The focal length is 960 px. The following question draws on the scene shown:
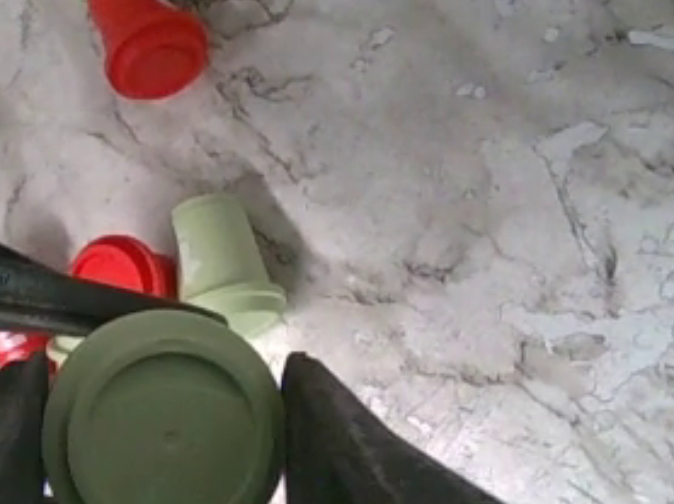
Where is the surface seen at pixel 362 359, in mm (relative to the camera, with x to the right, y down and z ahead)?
(7, 34, 302)

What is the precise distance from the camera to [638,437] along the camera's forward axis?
27.2cm

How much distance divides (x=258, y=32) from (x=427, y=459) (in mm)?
242

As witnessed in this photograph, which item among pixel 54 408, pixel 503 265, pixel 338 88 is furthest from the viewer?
pixel 338 88

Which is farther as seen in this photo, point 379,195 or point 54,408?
point 379,195

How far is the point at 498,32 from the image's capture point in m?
0.29

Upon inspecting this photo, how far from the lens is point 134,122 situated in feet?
1.11

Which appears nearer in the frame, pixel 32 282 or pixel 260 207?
pixel 32 282

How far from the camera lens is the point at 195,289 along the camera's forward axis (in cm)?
28.8

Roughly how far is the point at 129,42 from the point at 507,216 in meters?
0.13

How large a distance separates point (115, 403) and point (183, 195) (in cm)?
20.5

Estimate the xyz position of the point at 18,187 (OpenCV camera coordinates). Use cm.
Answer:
(-12.4, -2.5, 35.9)

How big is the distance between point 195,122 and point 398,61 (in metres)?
0.07

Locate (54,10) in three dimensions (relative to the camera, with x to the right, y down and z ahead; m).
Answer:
(-0.108, -0.093, 0.356)

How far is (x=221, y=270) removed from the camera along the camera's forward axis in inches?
11.37

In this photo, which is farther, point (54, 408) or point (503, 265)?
point (503, 265)

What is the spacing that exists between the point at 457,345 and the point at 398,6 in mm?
106

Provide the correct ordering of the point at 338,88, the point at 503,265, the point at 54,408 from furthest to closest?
1. the point at 338,88
2. the point at 503,265
3. the point at 54,408

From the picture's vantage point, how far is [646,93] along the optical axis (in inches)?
10.83

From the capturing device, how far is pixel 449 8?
0.30m

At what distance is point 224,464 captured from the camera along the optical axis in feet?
0.43

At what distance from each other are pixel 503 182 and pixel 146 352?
177 mm

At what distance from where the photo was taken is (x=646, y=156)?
0.27 meters
